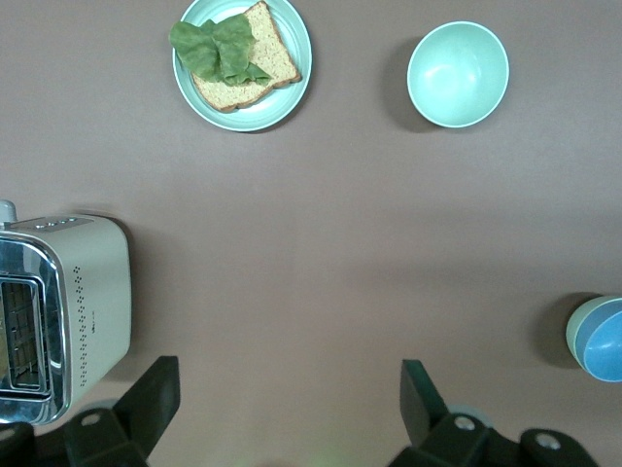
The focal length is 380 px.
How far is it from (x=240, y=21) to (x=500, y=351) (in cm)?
65.3

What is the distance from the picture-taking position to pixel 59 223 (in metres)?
0.516

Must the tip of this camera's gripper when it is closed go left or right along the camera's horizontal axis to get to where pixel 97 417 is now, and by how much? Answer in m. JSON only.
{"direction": "left", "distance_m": 0.051}

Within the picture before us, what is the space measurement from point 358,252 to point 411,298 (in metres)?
0.117

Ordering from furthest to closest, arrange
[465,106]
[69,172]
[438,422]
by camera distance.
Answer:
[69,172] > [465,106] > [438,422]

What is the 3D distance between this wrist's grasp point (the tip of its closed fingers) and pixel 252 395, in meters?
0.547

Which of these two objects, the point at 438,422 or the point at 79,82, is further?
the point at 79,82

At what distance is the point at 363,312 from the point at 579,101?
0.456 meters

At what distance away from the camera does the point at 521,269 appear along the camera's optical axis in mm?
603

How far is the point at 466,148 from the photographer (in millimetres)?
570

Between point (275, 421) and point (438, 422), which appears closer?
point (438, 422)

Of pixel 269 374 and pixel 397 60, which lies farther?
pixel 269 374

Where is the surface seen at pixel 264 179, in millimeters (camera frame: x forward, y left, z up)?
(587, 77, 90)

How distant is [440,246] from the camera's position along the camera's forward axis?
599mm

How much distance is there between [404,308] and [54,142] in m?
0.617

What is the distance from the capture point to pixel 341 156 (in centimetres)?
57.7

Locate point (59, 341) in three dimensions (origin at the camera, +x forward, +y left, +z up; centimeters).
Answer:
(45.8, 31.2, -12.7)

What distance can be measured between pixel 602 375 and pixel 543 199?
0.278 metres

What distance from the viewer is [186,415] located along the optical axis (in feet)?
2.194

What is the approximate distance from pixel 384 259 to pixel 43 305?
0.469 metres

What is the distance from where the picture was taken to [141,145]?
58.2cm

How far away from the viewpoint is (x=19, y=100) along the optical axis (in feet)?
1.880

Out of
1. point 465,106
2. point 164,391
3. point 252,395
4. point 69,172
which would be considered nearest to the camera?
point 164,391

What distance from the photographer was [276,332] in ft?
2.081

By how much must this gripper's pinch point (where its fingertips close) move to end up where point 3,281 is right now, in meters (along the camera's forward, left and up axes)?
(0.278, 0.358, 0.010)

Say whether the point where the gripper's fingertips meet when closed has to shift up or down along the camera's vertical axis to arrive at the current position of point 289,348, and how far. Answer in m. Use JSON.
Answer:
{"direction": "down", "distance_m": 0.126}

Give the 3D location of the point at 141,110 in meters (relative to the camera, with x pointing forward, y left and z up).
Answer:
(0.572, 0.264, 0.194)
